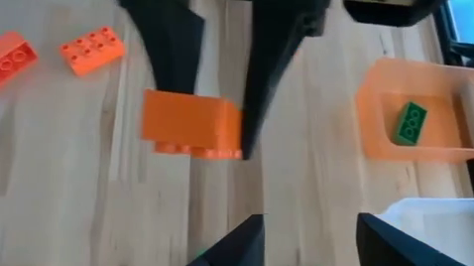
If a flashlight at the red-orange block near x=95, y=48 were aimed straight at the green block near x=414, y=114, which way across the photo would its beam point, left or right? right
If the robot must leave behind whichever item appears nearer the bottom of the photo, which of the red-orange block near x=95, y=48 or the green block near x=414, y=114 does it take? the red-orange block
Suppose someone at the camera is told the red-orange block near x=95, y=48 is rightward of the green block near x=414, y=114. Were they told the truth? no
